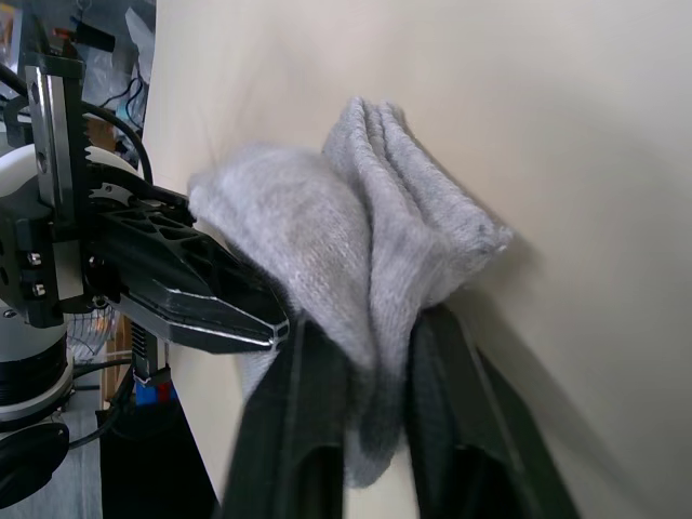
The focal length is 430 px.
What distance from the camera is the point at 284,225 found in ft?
0.252

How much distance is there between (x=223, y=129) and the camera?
266mm

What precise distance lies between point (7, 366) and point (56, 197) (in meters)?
0.167

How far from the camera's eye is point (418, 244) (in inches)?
2.88

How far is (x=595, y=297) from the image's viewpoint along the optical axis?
7.1cm

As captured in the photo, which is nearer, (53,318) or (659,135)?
(659,135)

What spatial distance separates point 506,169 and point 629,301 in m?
0.032

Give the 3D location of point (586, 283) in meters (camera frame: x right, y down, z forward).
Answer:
(0.042, 0.005, 0.072)

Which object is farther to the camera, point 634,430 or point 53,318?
point 53,318

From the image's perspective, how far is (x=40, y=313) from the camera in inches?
5.52

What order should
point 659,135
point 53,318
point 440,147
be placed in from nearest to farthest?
1. point 659,135
2. point 440,147
3. point 53,318

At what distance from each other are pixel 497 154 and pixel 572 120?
14 mm

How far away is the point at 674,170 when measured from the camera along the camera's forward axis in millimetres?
63

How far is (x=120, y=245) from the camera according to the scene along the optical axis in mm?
129

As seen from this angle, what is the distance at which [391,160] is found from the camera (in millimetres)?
104

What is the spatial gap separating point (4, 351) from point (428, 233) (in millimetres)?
261

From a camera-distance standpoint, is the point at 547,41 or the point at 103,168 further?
the point at 103,168

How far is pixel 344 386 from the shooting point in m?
0.063

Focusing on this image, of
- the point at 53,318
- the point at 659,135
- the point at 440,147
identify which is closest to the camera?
the point at 659,135

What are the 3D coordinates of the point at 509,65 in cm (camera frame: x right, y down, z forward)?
(3.3, -3.8, 8.4)

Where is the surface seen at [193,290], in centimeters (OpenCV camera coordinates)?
(-3.8, 0.8, 10.3)

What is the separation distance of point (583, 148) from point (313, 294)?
0.053 metres

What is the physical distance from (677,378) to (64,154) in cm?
15.8
